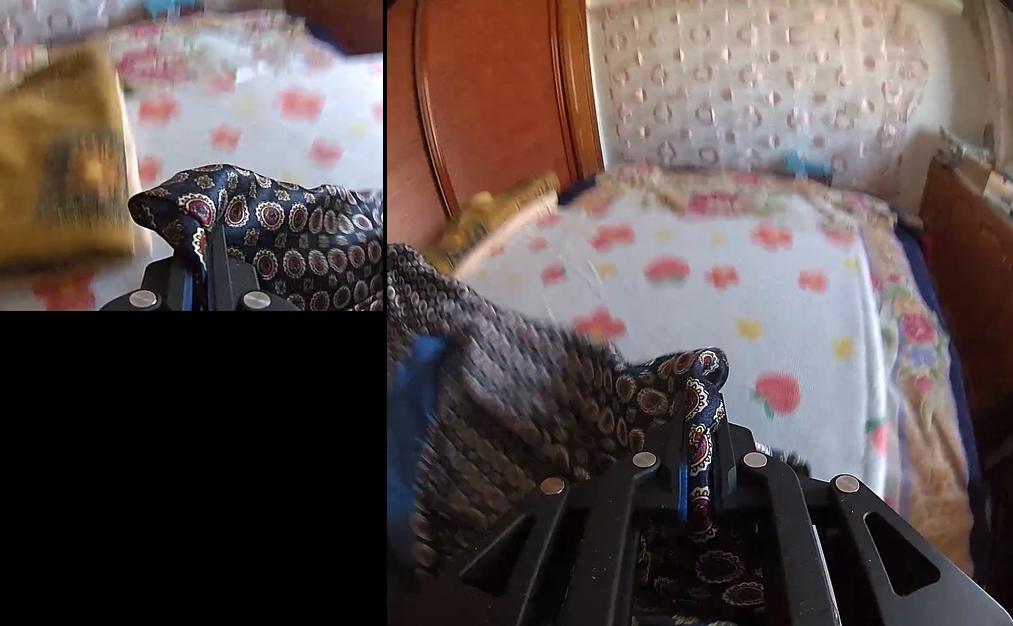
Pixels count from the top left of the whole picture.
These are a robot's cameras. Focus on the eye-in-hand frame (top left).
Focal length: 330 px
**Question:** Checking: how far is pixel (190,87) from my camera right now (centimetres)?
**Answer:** Roughly 43.1 cm.

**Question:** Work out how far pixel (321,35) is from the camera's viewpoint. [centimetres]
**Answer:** 130.7 cm or so.

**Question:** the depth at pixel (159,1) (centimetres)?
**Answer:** 185.5 cm.

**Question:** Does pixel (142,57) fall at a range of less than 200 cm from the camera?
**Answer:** yep

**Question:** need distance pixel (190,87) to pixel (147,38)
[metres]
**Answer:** It's about 0.953 m.

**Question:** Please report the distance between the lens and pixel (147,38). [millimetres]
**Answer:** 1285 mm from the camera.

